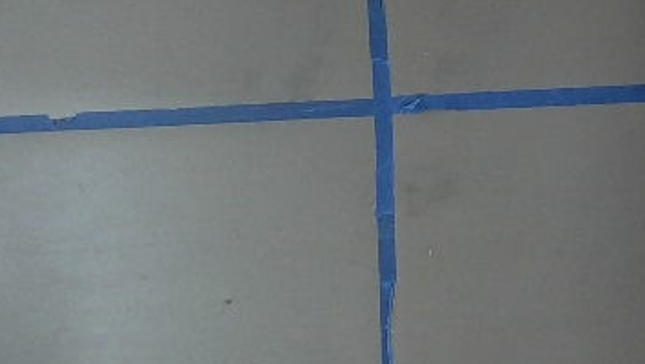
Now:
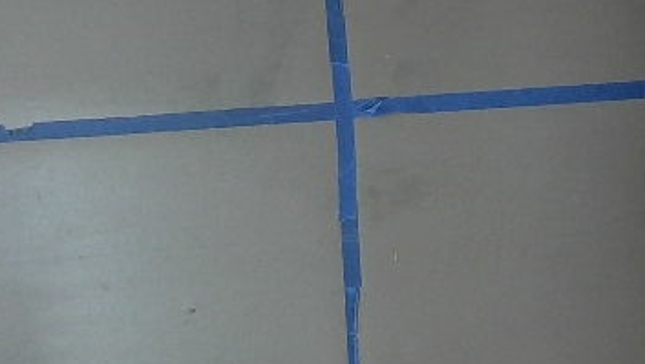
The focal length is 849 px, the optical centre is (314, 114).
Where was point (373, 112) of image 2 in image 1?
[412, 109]
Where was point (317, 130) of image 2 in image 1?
[356, 126]
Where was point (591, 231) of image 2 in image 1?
[625, 231]
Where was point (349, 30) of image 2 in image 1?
[390, 27]
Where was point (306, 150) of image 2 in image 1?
[344, 146]
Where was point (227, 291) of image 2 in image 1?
[263, 283]
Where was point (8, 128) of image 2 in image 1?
[51, 118]
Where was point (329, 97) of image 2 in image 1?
[369, 94]
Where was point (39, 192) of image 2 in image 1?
[80, 182]
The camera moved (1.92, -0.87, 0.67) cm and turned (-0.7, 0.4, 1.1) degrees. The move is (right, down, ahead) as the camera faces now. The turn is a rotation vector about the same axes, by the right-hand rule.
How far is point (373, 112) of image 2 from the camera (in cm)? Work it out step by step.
Match in image 1: (412, 109)
Lens distortion: small
With the camera's turn undone = (412, 109) rotated by (0.7, -0.4, -1.1) degrees = (406, 97)
Disparity in x = 406 - 373 = 33 px
Pixels from centre = 406 - 314 = 92 px
Depth = (focal length * move right - pixels from centre * move ahead) / disparity = (849 * 1.92 - 92 * 0.67) / 33 = (1630.08 - 61.64) / 33 = 1568.44 / 33 = 47.5 cm
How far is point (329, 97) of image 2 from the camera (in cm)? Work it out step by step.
Match in image 1: (369, 94)
Lens distortion: small
With the camera's turn undone = (369, 94) rotated by (0.7, -0.4, -1.1) degrees = (363, 83)
Disparity in x = 363 - 329 = 34 px
Pixels from centre = 363 - 314 = 49 px
Depth = (focal length * move right - pixels from centre * move ahead) / disparity = (849 * 1.92 - 49 * 0.67) / 34 = (1630.08 - 32.83) / 34 = 1597.25 / 34 = 47.0 cm
